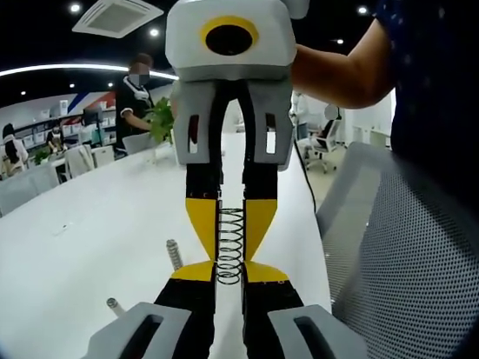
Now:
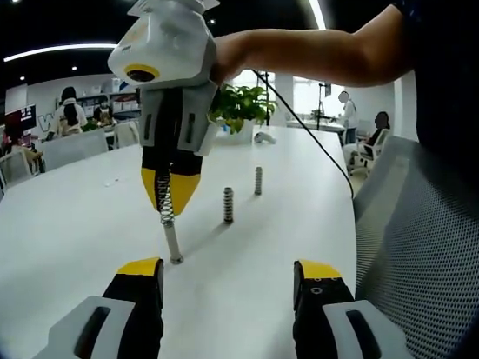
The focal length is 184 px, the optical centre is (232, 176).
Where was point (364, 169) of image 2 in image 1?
[320, 162]
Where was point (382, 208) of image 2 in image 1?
[350, 223]
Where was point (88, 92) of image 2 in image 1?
[37, 118]
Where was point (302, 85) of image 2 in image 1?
hidden
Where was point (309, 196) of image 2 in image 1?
hidden
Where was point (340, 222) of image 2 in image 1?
[303, 248]
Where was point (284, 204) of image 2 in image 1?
hidden
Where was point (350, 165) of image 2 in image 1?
[305, 159]
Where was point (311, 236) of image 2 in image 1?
hidden
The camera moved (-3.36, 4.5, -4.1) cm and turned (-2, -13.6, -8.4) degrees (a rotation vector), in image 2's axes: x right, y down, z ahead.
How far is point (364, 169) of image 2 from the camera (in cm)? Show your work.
In image 1: (320, 162)
Lens distortion: too large to triangulate
Estimated depth ≈ 283.6 cm
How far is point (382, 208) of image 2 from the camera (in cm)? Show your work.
In image 1: (350, 223)
Lens distortion: too large to triangulate
Estimated depth ≈ 24.4 cm
